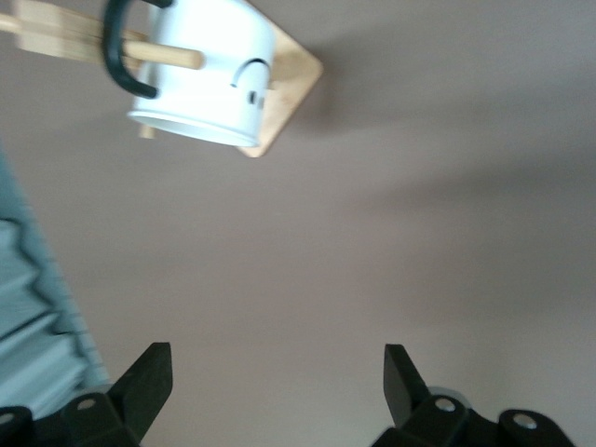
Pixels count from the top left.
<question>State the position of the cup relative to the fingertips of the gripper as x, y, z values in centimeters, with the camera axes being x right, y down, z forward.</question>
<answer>-4.7, -14.3, 6.9</answer>
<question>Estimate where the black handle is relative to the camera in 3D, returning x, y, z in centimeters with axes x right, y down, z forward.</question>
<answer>-10.5, -11.9, 20.1</answer>
